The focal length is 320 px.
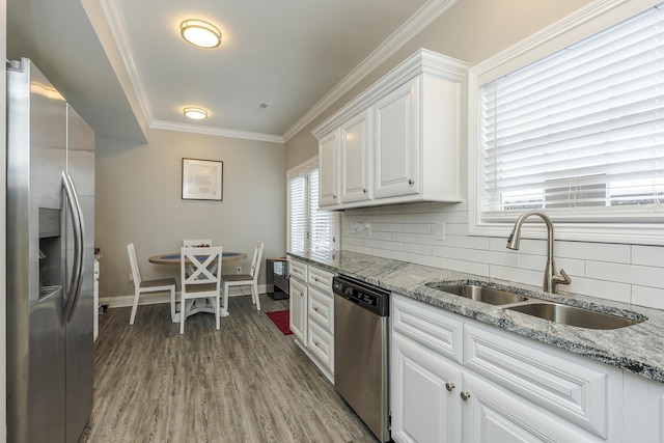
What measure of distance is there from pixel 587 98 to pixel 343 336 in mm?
1768

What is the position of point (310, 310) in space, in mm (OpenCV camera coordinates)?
(-175, 734, 2594)

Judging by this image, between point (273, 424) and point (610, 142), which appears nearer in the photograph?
point (610, 142)

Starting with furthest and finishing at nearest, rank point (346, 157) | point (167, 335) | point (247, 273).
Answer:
point (247, 273), point (167, 335), point (346, 157)

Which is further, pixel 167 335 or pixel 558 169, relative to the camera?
pixel 167 335

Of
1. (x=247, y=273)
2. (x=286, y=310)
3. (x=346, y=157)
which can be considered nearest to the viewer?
(x=346, y=157)

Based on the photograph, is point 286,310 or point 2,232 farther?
point 286,310

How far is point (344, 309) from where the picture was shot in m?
2.00

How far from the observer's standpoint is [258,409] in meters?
2.06

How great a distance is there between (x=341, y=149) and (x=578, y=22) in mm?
1684

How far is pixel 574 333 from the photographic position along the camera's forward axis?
896 millimetres

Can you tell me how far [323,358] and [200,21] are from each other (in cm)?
267

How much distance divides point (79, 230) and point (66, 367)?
0.64 metres

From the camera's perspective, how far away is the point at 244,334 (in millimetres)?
3373

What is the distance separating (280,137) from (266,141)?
0.26m

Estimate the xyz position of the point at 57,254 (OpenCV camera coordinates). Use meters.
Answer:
(-1.19, 0.14, 1.36)

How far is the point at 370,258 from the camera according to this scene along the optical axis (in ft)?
8.93

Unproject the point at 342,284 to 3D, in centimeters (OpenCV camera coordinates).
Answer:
(7, 41, 203)

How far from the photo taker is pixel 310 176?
4.45 m

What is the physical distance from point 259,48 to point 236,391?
2.74 m

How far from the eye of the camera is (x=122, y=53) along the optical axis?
262 centimetres

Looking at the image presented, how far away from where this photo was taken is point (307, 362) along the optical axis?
2.71 meters

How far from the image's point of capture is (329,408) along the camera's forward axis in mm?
2062
